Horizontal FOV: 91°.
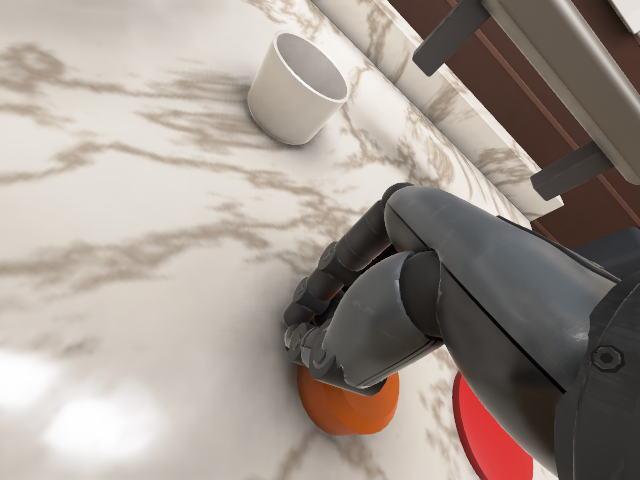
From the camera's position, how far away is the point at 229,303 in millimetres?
167

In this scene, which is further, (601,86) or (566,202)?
(566,202)

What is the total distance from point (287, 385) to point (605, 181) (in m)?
0.877

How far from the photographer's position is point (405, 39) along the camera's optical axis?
0.460 m

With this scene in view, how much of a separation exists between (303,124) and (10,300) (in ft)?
0.646

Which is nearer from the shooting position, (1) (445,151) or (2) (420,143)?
(2) (420,143)

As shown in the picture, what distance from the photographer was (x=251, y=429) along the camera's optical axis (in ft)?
0.475

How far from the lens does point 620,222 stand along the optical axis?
0.757 m

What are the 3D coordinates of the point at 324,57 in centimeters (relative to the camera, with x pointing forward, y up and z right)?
(26.0, 15.2, 0.4)

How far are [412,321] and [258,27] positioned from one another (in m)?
0.359

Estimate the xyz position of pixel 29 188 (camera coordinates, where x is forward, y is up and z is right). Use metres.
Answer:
(0.138, 0.023, -0.128)

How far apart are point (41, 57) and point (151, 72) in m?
0.058

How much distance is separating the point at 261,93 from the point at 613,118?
0.282m

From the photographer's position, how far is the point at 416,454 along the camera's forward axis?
7.57 inches

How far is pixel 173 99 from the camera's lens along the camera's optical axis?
0.212 m

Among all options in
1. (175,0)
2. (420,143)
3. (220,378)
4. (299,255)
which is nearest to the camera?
(220,378)

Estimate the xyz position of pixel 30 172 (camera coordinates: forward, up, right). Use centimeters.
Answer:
(14.1, 3.1, -13.1)

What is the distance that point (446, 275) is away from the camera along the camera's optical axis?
7.6 centimetres

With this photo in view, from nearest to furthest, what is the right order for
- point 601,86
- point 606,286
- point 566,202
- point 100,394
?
point 606,286 → point 100,394 → point 601,86 → point 566,202

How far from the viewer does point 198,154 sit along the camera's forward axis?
0.665ft

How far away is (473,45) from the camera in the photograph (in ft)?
1.998

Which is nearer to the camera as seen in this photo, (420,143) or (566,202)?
(420,143)

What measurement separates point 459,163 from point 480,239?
493 millimetres
